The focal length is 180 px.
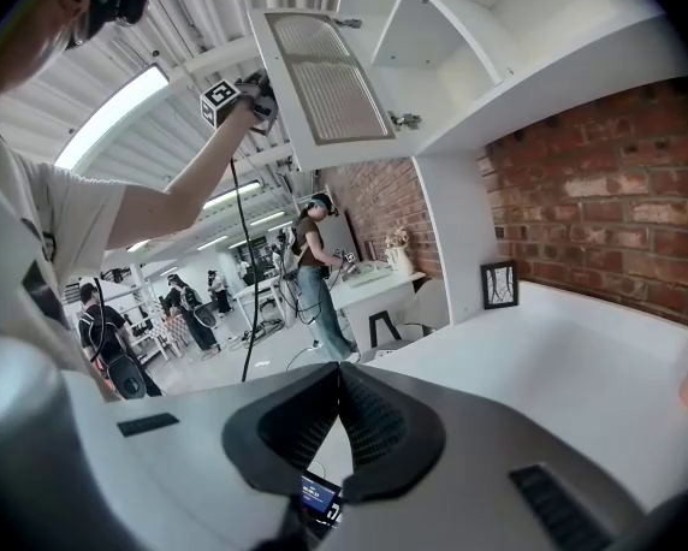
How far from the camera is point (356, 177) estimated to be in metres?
1.709

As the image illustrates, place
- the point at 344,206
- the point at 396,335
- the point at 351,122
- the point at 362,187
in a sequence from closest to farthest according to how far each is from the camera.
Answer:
the point at 351,122 < the point at 396,335 < the point at 362,187 < the point at 344,206

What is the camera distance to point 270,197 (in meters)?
3.778

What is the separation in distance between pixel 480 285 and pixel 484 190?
301mm

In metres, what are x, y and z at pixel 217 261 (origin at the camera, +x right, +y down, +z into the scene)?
(-2.976, -0.333, 3.778)

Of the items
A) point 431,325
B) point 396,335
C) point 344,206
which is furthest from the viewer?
point 344,206

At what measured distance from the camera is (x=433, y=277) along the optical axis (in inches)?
41.54

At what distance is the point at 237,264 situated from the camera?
3867 mm

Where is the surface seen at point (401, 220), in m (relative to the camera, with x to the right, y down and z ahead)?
(0.394, -0.378, 1.208)

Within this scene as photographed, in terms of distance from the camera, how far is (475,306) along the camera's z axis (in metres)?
0.521

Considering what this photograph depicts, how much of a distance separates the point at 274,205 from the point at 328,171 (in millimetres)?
1754

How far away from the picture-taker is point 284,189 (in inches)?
149.77

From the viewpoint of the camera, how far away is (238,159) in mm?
2549

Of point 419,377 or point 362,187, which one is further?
point 362,187

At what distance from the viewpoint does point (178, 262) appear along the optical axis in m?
3.603

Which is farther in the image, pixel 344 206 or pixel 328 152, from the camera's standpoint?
pixel 344 206

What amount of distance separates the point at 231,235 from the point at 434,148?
4.461 meters

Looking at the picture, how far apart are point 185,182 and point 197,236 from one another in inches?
185.17

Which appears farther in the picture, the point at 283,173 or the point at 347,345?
the point at 283,173

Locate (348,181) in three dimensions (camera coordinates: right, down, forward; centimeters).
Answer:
(5.1, -109.5, 198.6)

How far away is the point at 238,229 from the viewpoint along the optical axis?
3794 millimetres

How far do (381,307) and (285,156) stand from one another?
3.094 m

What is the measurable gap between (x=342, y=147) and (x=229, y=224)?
14.329 feet
